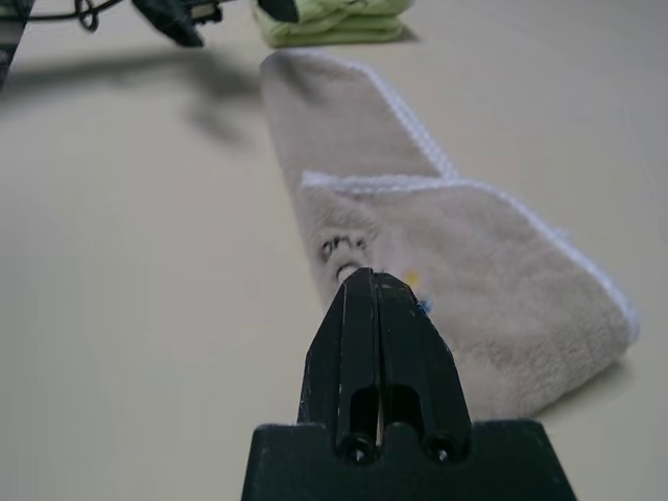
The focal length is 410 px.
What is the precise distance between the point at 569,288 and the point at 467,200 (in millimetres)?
76

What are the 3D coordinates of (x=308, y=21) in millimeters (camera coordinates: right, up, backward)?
(-22, 255, -452)

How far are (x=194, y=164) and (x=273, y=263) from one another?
104mm

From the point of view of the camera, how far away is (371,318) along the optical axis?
9.7cm

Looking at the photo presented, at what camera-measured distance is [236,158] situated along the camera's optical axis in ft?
0.951

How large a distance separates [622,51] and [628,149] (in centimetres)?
28.9

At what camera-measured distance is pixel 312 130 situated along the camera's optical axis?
1.050ft

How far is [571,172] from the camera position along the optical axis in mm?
326

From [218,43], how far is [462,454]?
1.509ft

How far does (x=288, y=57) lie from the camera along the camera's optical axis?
0.400m

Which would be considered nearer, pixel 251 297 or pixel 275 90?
pixel 251 297

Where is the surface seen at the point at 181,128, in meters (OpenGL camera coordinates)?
(-0.110, 0.092, -0.308)

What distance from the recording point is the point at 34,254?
0.214 meters

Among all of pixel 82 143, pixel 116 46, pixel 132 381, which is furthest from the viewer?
pixel 116 46

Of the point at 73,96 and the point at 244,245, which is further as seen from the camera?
the point at 73,96

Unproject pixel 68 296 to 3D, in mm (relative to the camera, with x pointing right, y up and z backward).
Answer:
(-126, -22, -198)

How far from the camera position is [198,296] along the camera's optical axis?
0.207 metres

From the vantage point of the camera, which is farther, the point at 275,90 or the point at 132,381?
the point at 275,90

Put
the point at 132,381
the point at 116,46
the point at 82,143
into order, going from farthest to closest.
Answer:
1. the point at 116,46
2. the point at 82,143
3. the point at 132,381

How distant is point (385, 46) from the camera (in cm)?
47.4

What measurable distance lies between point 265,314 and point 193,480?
7.7 centimetres

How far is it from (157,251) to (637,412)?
250 millimetres

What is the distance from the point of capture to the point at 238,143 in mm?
303
